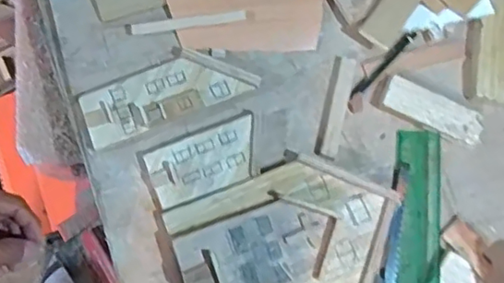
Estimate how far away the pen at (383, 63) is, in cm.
67.4
